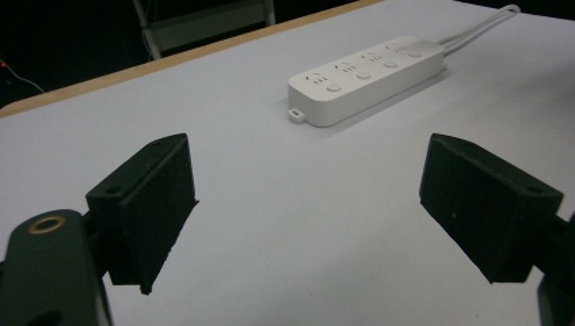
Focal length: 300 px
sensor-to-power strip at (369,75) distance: 32.1 cm
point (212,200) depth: 24.6 cm
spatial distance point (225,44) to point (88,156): 33.9 cm
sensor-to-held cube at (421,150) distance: not in view
